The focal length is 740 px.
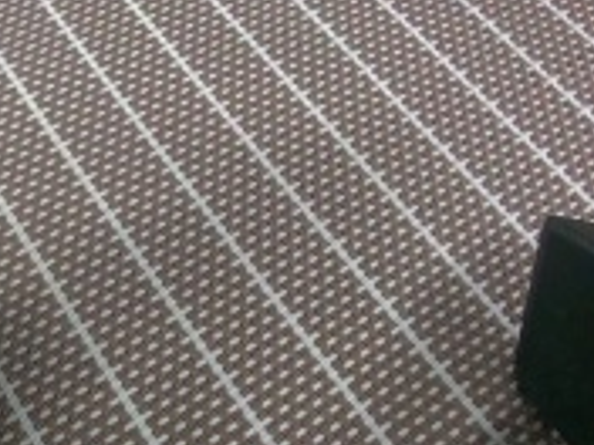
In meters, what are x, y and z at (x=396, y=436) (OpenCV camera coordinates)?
(0.013, 0.028, 0.099)

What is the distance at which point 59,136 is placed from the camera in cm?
11.3

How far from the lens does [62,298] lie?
10.0 centimetres

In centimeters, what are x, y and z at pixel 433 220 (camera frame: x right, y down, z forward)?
(2.0, 0.0, 11.6)

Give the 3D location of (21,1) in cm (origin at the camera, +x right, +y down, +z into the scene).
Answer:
(-4.9, -4.0, 12.6)

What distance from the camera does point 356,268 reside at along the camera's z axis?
0.361 feet

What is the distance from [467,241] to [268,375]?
0.123 ft

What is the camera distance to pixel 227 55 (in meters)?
0.126

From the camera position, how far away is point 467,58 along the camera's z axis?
0.133 metres

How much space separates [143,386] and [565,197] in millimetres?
71

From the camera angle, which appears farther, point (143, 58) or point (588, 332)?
point (143, 58)

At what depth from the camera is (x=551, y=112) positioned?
5.12 inches

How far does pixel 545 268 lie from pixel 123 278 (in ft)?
0.180

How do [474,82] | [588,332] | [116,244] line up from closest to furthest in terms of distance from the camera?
[588,332], [116,244], [474,82]

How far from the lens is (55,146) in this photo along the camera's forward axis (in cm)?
11.2

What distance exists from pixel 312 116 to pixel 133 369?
5.1cm

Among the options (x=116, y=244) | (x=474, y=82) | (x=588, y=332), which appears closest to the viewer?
(x=588, y=332)

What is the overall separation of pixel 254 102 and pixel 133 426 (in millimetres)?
56

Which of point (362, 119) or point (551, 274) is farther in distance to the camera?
point (362, 119)

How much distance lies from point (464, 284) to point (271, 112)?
4.0 cm

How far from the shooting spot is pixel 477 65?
0.435 feet

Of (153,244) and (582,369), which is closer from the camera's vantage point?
(582,369)

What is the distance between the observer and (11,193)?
4.22 inches
